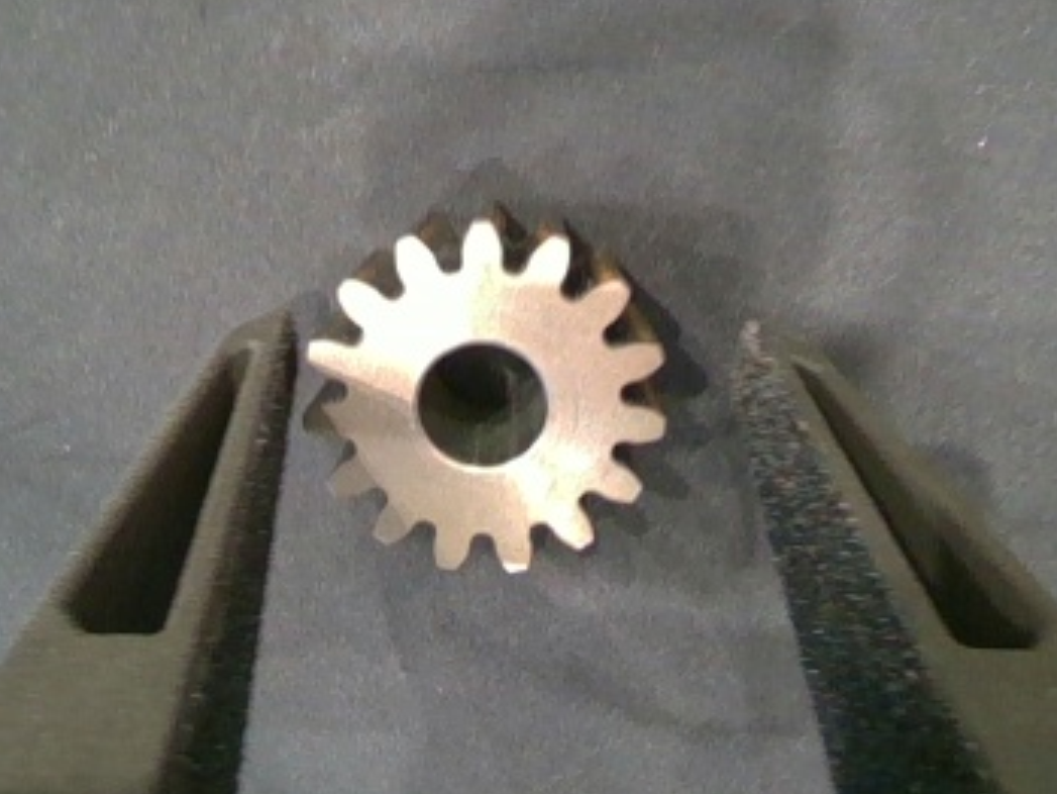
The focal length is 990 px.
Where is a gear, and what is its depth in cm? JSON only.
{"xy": [489, 410], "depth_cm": 13.1}
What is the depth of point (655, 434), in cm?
11.7
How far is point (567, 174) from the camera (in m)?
0.129
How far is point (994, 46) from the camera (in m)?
0.122
